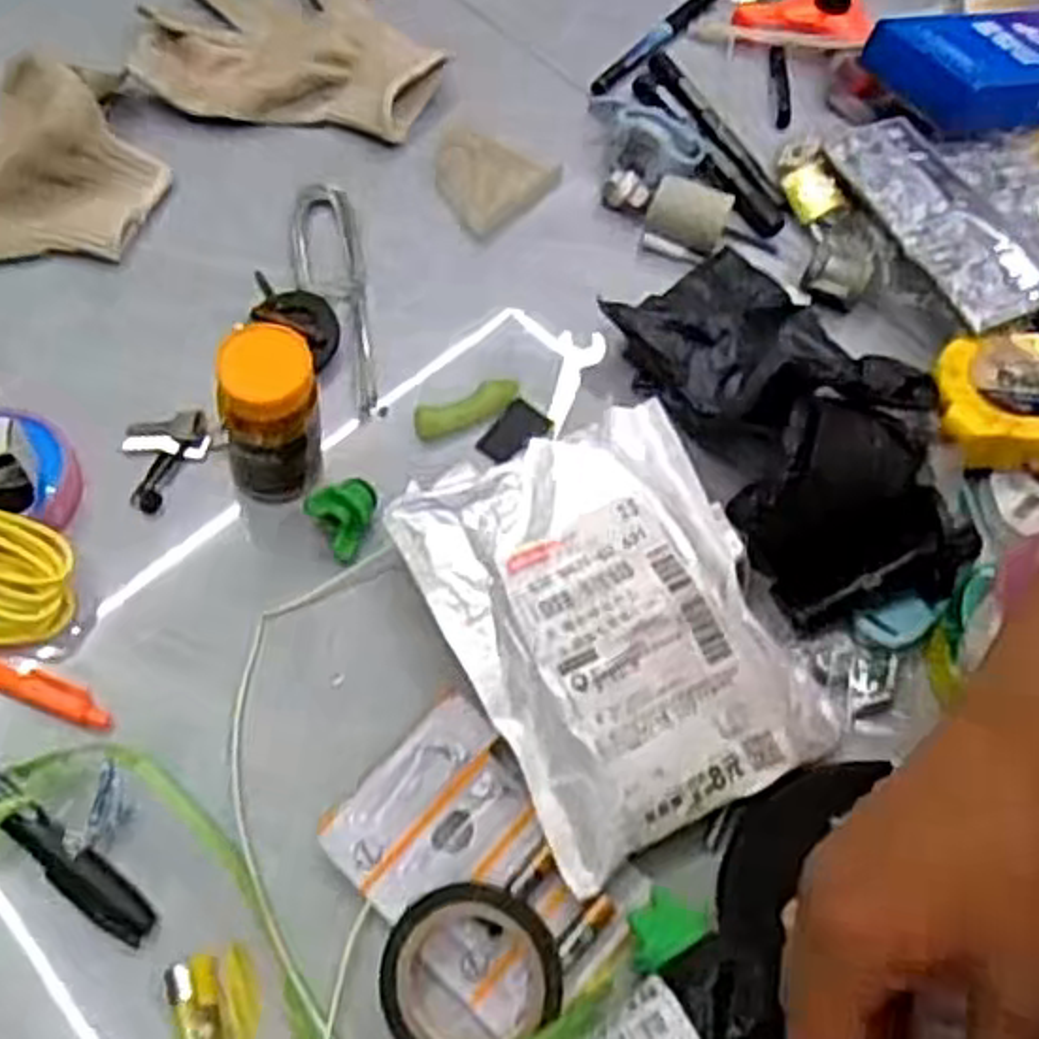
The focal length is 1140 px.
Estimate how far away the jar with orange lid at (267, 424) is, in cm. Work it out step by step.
Opposite edges: (263, 321), (272, 504)
Physical size: about 8.2 cm
Apparent size = sqrt((272 - 263)^2 + (504 - 321)^2) = 183 px
Distance from the camera = focal length * physical size / apparent size = 1140 * 8.2 / 183 = 51.1 cm
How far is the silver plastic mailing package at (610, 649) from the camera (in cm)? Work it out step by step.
Opposite edges: (525, 448), (711, 813)
Physical size: about 17.5 cm
Apparent size = sqrt((711 - 525)^2 + (813 - 448)^2) = 410 px
Distance from the camera = focal length * physical size / apparent size = 1140 * 17.5 / 410 = 48.7 cm
